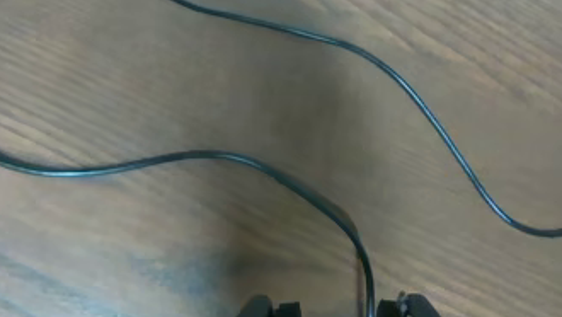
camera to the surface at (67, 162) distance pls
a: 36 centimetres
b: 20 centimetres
a

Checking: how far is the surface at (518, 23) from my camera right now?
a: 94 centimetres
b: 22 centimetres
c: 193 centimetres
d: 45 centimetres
d

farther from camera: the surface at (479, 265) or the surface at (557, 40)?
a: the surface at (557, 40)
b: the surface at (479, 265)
a

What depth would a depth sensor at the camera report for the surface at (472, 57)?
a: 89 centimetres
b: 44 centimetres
b

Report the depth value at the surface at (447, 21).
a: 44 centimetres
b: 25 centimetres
a

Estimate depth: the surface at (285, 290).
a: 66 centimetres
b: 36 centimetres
b

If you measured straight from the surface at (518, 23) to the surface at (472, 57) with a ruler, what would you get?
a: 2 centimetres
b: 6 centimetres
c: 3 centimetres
b

